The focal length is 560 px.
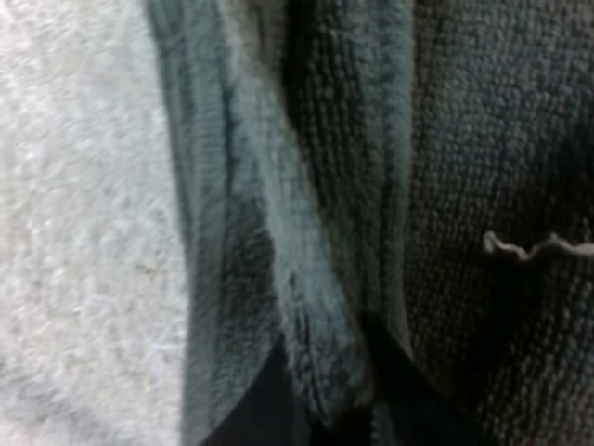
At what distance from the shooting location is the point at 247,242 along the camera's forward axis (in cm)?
13.6

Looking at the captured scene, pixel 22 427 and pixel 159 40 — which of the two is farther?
pixel 22 427

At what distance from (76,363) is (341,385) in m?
0.103

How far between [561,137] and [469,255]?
0.029 metres

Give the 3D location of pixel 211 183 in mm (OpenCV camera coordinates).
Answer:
(-22, -11, 132)

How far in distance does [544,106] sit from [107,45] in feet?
0.324

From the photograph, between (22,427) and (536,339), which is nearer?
(536,339)

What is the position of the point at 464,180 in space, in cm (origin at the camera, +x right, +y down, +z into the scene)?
(3.3, -1.1, 11.7)

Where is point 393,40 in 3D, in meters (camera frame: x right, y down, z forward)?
(0.018, -0.038, 0.114)

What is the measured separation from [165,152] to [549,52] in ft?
0.282

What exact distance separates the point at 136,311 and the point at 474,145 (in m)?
0.094

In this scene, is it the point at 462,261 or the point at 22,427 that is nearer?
the point at 462,261

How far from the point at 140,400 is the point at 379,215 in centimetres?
8.7

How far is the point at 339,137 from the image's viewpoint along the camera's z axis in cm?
11.7

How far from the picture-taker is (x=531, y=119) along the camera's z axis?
0.113 metres

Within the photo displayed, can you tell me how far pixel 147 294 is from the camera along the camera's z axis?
0.146 m

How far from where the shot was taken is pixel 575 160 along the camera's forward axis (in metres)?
0.115

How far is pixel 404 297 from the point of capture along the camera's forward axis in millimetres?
126

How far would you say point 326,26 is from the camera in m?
0.114

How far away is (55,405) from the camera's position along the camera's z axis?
168 mm

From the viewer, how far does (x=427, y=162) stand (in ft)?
0.385
